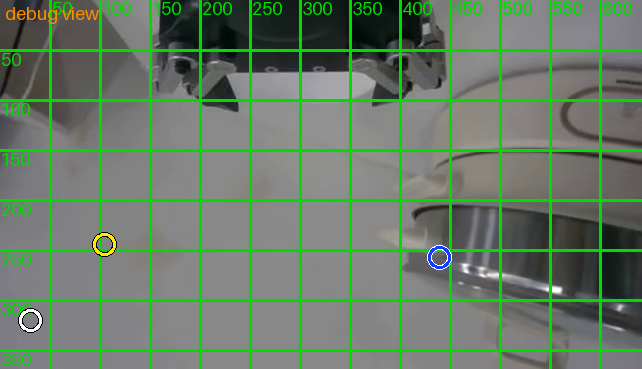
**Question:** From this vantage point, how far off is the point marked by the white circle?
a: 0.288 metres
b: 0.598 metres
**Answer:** b

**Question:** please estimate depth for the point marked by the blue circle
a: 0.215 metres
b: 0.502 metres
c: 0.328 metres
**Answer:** c

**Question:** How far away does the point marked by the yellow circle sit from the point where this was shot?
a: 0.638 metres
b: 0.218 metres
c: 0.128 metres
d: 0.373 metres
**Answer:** a

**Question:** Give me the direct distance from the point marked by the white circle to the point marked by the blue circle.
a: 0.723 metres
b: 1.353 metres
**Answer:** a

